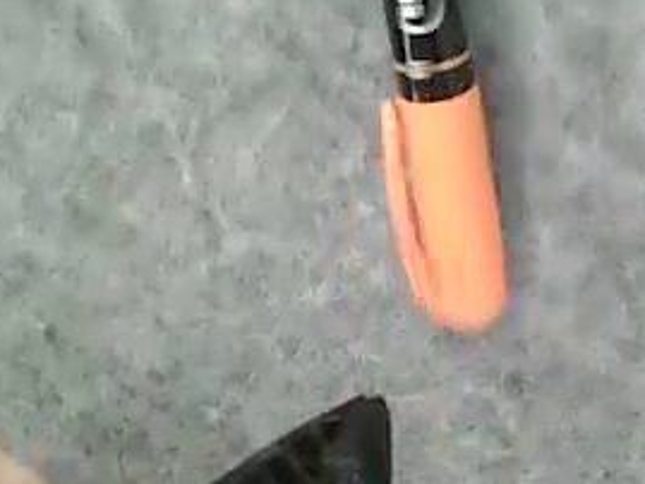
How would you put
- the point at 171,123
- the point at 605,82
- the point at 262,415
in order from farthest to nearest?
the point at 262,415 > the point at 171,123 > the point at 605,82

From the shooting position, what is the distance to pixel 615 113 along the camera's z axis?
0.531 ft

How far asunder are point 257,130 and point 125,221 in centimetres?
3.0

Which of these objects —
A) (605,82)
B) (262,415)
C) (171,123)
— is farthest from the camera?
(262,415)

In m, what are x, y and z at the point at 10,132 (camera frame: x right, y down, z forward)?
(-0.051, -0.018, 0.190)

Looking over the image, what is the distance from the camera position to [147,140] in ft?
0.605

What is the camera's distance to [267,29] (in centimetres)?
17.1

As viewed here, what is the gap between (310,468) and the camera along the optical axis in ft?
0.383

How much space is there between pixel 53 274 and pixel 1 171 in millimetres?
20

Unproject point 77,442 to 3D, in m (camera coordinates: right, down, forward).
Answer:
(-0.046, 0.039, 0.217)

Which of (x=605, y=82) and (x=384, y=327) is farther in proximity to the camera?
(x=384, y=327)

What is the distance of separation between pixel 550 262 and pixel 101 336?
8.3 centimetres

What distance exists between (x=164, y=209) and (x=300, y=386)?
0.040 metres

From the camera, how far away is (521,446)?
0.633ft

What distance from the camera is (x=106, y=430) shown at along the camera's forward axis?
214 mm

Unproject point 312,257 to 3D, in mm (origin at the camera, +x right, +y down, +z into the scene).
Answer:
(-2, 3, 187)

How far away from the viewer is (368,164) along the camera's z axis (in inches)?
6.94

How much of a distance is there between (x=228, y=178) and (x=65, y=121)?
2.8 centimetres

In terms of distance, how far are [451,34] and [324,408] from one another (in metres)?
0.077

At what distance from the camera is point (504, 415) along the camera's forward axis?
0.627 ft

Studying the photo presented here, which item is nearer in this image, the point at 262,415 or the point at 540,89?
the point at 540,89

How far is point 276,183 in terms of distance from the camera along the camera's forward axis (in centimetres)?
18.2
